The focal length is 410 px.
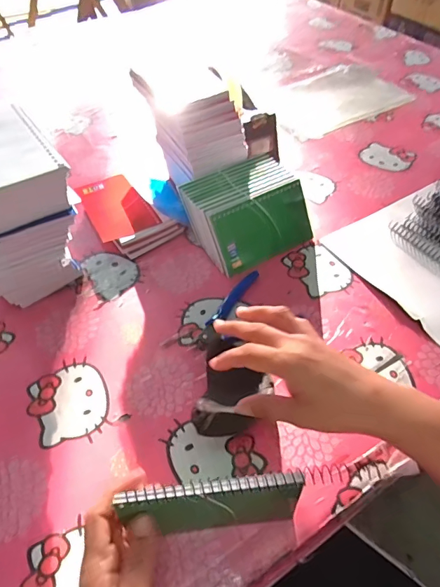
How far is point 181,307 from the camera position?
47.5cm

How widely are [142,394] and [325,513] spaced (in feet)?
0.644

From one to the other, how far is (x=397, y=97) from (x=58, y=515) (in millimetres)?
838

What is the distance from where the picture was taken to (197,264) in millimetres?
520

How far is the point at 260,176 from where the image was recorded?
20.50 inches

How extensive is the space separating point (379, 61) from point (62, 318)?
83.9cm

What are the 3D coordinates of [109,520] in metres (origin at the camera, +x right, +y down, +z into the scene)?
(-0.076, 0.158, 0.285)

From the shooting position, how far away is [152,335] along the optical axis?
0.451 meters

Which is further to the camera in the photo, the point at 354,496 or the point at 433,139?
the point at 433,139

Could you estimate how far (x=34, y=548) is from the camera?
329 millimetres

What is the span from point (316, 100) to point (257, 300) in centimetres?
51.3

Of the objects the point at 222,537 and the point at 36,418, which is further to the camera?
the point at 36,418

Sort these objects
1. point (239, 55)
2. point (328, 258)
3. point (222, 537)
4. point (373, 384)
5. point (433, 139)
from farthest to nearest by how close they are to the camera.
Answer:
point (239, 55) → point (433, 139) → point (328, 258) → point (222, 537) → point (373, 384)

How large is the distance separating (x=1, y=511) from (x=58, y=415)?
8.8cm

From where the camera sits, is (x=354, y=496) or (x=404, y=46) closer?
(x=354, y=496)

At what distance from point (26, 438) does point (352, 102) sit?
76.4cm

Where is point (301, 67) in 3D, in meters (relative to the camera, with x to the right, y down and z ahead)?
(0.174, -0.482, 0.878)

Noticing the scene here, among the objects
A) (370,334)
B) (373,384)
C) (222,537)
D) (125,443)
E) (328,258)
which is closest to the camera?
(373,384)

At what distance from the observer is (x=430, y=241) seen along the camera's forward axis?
52.2 centimetres

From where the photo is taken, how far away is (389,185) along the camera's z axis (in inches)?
23.76

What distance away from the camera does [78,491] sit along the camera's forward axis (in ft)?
1.167

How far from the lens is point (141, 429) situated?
388mm

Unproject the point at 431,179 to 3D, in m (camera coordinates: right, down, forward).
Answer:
(0.299, -0.161, 0.581)
